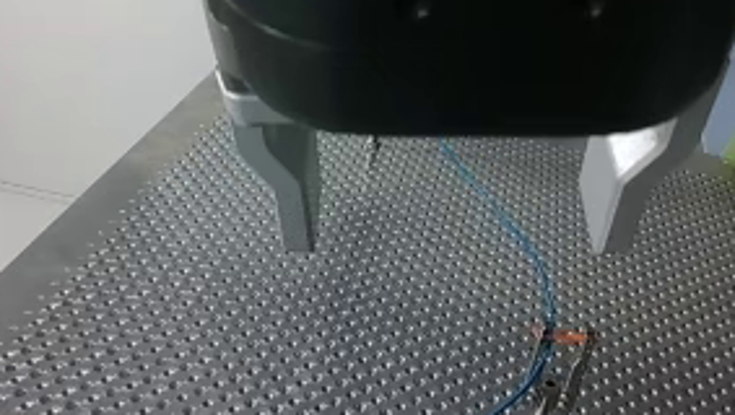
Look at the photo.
Prompt: Between the point at (92, 16) and the point at (445, 154), what's the distance (centimeters)?
Response: 102.4 centimetres.

Prompt: Please tell me the depth of the point at (92, 16) as seen from the camera. Measure in centimeters.
Response: 166.5 centimetres.

Prompt: Depth comparison between the point at (515, 156) and the point at (598, 291): which is farther?
Response: The point at (515, 156).

Prompt: Less than 30 centimetres from the camera: is that where the point at (328, 328) is? Return a boolean.
Response: False

Prompt: What is the Euclidean distance between the point at (481, 169) and the point at (328, 328) (centimeters)?
Response: 34.7 centimetres.

